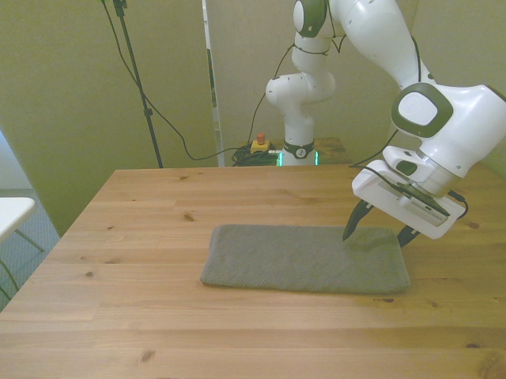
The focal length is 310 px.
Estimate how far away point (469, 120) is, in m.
0.481
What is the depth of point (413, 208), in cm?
57.1
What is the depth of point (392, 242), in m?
0.625
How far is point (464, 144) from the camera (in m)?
0.487
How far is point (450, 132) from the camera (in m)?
0.499
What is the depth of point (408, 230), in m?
0.600
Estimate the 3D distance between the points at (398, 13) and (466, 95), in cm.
23.6
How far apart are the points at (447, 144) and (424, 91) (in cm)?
9.6
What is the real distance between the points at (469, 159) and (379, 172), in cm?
13.4
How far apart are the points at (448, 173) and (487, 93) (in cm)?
13.0
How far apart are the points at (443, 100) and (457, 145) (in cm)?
7.7
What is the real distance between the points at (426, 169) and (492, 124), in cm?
10.8
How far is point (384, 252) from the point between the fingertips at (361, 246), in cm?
4.5
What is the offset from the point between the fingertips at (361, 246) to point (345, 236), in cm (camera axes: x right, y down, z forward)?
-3.9, -2.4, -1.7
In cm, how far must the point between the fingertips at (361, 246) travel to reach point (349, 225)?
6.0
